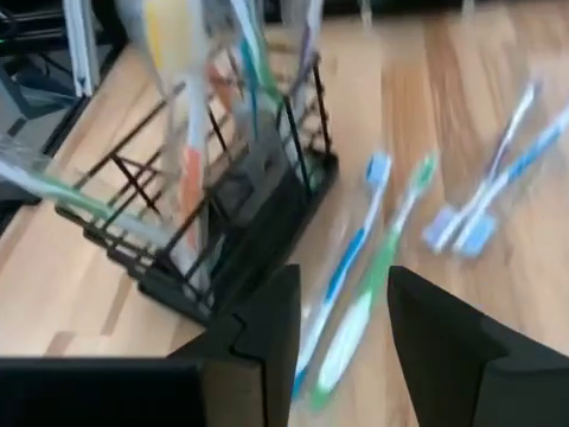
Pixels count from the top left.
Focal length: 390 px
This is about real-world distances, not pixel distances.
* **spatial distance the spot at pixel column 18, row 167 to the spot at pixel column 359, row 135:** 23.9 cm
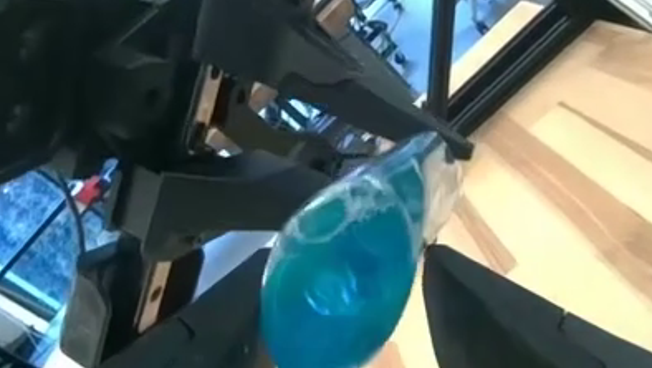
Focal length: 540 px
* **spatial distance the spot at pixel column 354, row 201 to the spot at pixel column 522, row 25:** 70.4 cm
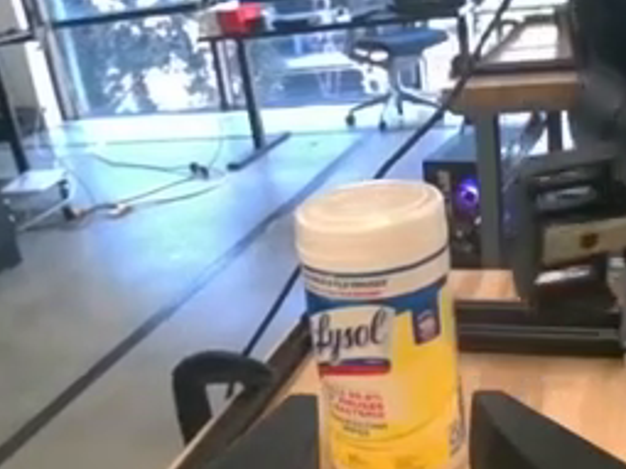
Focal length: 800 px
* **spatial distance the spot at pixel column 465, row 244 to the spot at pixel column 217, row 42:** 274.9 cm
